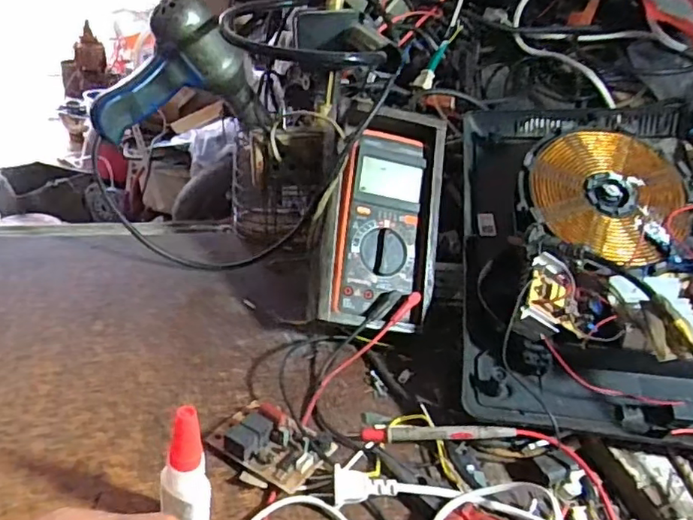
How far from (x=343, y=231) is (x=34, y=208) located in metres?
1.88

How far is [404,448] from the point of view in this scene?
0.46m

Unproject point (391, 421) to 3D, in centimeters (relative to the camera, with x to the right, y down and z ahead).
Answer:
(3.6, 12.8, 47.3)

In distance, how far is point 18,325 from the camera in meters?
0.50

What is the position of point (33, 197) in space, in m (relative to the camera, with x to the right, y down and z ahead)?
(-1.106, -0.221, 2.062)

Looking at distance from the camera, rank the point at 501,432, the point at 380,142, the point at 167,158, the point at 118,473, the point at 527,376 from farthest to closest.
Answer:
the point at 167,158 → the point at 380,142 → the point at 527,376 → the point at 501,432 → the point at 118,473

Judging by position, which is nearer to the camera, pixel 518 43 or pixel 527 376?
pixel 527 376

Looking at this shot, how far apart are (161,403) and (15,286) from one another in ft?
0.63

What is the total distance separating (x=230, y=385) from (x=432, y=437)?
6.51 inches

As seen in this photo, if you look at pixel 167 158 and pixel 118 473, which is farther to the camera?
pixel 167 158

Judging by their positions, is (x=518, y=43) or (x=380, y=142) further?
(x=518, y=43)

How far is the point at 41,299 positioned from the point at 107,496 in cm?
21.6

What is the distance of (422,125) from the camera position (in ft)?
1.90

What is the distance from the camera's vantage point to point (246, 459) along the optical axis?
410mm

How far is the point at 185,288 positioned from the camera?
1.872 feet

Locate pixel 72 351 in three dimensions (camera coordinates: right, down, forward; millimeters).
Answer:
(-228, 76, 486)

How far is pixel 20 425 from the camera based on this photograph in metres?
0.41

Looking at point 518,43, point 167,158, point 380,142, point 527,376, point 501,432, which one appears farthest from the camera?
point 167,158

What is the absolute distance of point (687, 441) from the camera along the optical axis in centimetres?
45.7

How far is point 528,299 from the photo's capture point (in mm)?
480

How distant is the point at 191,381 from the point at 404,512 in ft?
0.64

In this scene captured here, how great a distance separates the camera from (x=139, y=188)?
2121 mm

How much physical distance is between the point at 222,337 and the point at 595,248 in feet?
1.13
